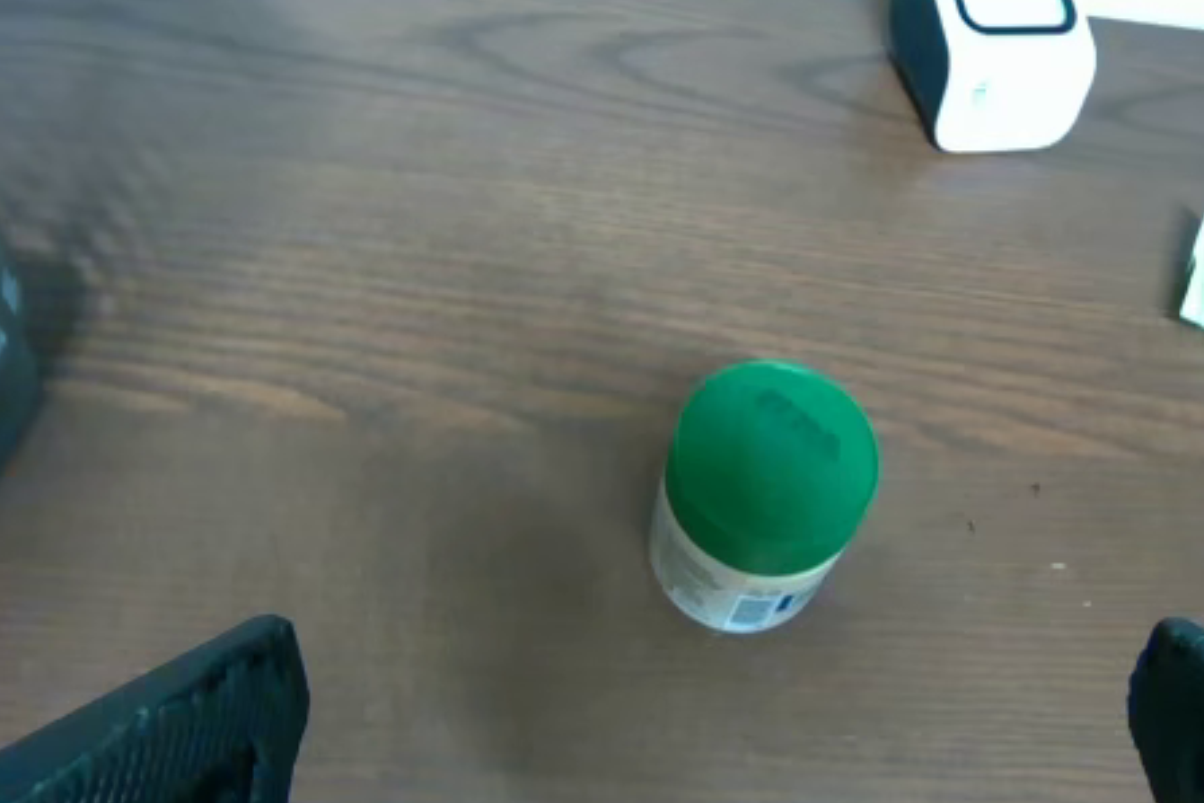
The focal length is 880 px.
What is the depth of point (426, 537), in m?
0.327
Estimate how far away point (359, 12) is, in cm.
49.6
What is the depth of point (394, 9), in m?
0.502
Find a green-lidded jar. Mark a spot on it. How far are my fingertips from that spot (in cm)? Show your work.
Where the fingertips would meet: pixel (705, 669), depth ~ 9.5 cm
Green-lidded jar: pixel (768, 489), depth ~ 26.5 cm
Forward = object depth - fingertip depth = 26.5 - 9.5 = 17.0 cm
Right of the fingertips ~ 1.7 cm
Down from the fingertips ~ 0.5 cm
Distance = sqrt(forward**2 + right**2 + down**2) = sqrt(17.0**2 + 1.7**2 + 0.5**2) = 17.1 cm
